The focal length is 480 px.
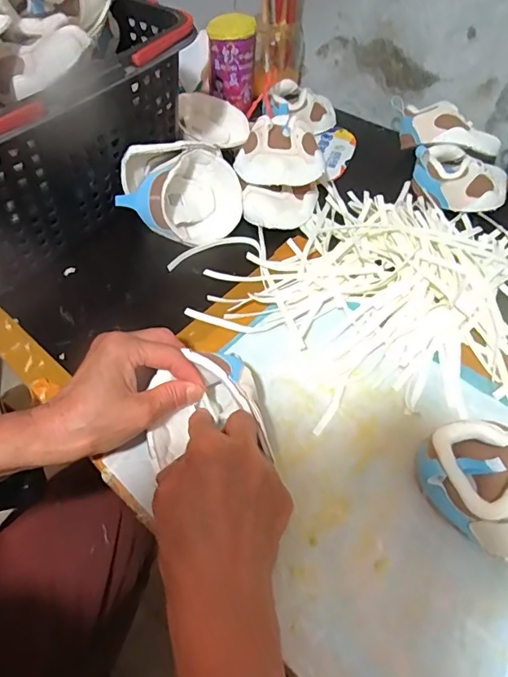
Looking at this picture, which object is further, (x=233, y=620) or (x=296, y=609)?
(x=296, y=609)

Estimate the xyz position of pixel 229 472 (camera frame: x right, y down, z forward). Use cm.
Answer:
(-1.5, 7.6, 28.6)

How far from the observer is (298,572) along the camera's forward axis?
1.100ft

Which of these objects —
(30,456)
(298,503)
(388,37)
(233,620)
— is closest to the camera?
(233,620)

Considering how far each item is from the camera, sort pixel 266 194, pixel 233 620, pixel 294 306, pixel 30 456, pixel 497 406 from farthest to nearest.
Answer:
pixel 266 194, pixel 294 306, pixel 497 406, pixel 30 456, pixel 233 620

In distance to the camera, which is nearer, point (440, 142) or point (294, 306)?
point (294, 306)

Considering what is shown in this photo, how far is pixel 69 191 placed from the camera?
45.9 cm

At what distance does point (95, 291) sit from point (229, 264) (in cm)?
14.3

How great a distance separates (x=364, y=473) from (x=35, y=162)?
38.0 cm

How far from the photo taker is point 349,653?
0.312 metres

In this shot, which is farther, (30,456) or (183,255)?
(183,255)

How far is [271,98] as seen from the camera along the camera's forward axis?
0.639 m

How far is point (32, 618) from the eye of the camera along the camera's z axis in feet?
1.438

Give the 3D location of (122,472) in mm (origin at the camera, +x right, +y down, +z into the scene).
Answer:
(-101, 100, 368)

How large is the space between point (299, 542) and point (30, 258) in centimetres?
35.5

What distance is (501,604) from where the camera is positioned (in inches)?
13.10

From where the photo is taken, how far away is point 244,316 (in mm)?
465

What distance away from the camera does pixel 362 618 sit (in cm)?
32.4

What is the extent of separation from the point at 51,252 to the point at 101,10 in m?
0.257

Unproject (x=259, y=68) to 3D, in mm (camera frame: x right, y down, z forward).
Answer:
(8, -432, 734)

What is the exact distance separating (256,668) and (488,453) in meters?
0.214

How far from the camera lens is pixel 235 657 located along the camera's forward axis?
241 millimetres

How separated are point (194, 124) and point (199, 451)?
508mm
